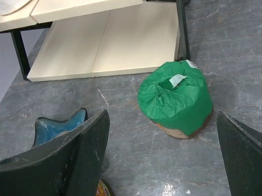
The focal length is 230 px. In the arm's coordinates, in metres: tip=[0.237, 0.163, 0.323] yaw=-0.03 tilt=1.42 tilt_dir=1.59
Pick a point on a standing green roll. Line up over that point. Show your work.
Standing green roll: pixel (175, 98)
Going straight down, the gripper lands at: (222, 183)
Gap right in the image ≈ -0.043 m
Gap up in the image ≈ 0.115 m
Image right, in the arm's axes = (cos(yaw), sin(yaw)) = (cos(-0.03), sin(-0.03)) = (1.000, -0.030)
Image up, in the arm's axes = (-sin(yaw), cos(yaw)) = (0.030, 1.000)
Move = gap right · image right + gap up · image up = -0.043 · (1.000, -0.030) + 0.115 · (0.030, 1.000) = (-0.040, 0.116) m
Target = tip + move = (0.237, 0.163) + (-0.040, 0.116) = (0.197, 0.279) m
Distance to move = √((-0.040)² + 0.116²) = 0.123 m
Lined up to begin with (within 0.02 m)? 0.123 ≥ 0.02, so no
